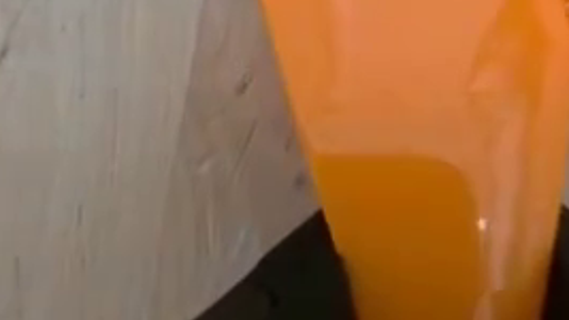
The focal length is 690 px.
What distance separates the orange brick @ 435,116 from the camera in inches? 3
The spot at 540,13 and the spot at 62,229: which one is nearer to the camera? spot at 540,13
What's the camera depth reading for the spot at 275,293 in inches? 3
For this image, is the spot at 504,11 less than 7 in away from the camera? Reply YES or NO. YES
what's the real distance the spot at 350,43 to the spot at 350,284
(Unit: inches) 1
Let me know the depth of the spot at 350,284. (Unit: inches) 3
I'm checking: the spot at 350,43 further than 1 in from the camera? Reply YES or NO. YES
